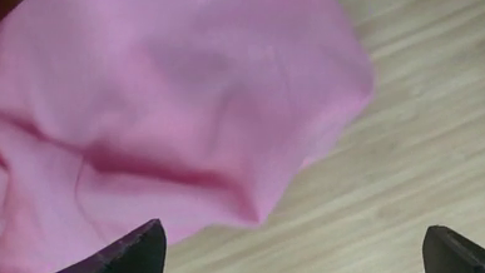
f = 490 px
Q1. What's the remaining forward stroke to the pink cloth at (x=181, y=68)? (Unit: cm)
A1. 8.2 cm.

Q2. am I lined up on the pink cloth to within 2 cm
(yes/no)
A2. No.

